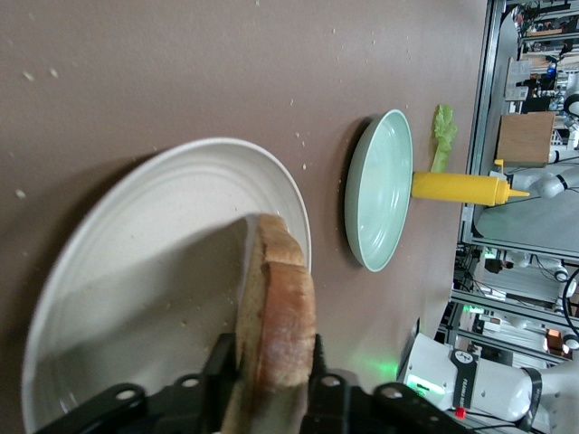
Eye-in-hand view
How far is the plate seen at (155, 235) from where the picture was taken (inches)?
7.3 inches
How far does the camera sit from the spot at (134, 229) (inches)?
6.9 inches
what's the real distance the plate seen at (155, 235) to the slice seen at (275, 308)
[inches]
3.4 inches
